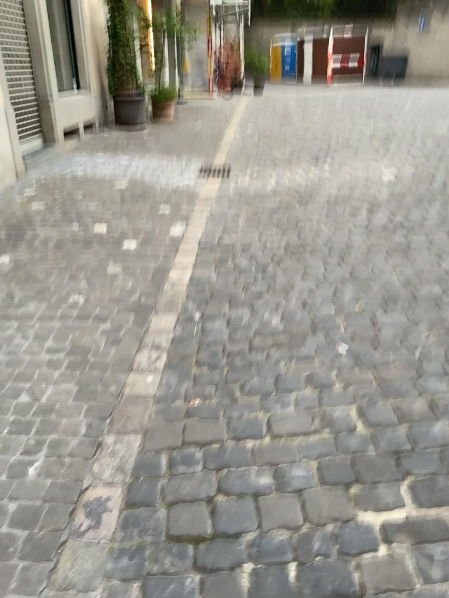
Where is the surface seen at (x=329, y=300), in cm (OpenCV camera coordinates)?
(59, 1, 289)

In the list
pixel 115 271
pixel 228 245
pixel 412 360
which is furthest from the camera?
pixel 228 245

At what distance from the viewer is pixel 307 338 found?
2562 millimetres

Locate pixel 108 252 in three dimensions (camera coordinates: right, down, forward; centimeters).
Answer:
(-83, -33, 364)

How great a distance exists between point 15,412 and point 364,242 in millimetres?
2526

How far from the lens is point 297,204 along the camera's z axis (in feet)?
14.7

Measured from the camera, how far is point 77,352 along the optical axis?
2.53m

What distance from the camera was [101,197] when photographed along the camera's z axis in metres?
4.77

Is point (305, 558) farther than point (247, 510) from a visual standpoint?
No

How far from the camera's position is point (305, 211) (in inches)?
169

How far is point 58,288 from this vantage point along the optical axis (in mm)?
3137

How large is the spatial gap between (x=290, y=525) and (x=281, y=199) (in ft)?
11.2

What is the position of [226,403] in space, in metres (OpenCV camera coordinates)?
(0.01, 0.44, 2.18)

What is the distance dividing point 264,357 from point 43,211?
2.84 meters

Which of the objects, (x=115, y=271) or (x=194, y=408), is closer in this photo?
(x=194, y=408)

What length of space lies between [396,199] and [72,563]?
3.83m

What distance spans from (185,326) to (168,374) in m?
0.42

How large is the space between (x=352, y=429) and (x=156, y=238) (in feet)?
7.86

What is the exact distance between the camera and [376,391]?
216 cm

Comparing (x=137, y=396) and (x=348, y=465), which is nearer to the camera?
(x=348, y=465)

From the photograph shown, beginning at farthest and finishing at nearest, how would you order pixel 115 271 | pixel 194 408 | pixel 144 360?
pixel 115 271 → pixel 144 360 → pixel 194 408

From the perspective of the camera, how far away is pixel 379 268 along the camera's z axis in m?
3.19

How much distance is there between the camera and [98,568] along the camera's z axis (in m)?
1.53
